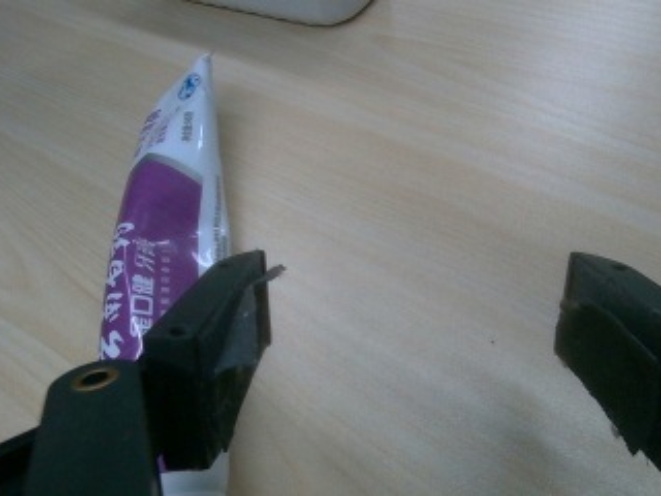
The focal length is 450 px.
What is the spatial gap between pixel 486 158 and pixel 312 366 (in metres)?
0.107

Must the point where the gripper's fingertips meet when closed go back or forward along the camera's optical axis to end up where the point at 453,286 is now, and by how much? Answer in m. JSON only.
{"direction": "forward", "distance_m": 0.037}

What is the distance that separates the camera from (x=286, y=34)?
9.96 inches

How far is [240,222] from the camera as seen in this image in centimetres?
18.1

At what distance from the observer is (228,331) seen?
7.5cm

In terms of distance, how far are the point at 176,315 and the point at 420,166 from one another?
0.433ft

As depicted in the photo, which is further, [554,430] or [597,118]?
[597,118]

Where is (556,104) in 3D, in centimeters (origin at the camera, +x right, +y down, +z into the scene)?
(9.9, -6.3, 18.8)

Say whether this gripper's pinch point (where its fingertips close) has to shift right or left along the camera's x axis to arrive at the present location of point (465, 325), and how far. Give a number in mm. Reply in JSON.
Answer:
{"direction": "right", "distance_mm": 24}

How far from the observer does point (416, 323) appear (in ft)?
0.471

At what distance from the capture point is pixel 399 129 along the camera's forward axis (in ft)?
0.641

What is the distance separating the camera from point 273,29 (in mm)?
258

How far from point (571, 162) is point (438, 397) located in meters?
0.108

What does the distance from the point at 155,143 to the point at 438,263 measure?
11.3 cm

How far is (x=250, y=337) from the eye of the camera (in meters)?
0.086

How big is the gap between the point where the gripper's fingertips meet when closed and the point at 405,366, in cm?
4.0

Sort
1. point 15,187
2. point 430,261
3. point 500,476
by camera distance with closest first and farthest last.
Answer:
point 500,476
point 430,261
point 15,187

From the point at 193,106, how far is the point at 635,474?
0.622 ft

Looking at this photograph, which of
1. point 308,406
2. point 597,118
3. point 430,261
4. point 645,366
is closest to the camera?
point 645,366

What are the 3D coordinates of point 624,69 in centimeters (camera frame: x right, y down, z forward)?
(13.5, -8.2, 19.3)

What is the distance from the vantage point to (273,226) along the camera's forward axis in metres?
0.176

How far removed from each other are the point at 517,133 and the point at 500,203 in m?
0.039

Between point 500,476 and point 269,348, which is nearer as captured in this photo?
point 500,476

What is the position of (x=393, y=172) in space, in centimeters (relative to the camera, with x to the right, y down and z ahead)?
(2.6, -3.1, 18.2)

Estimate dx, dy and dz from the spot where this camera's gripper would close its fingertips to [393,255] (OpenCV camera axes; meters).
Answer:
(0.003, -0.004, 0.049)

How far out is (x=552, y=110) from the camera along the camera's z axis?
0.186 metres
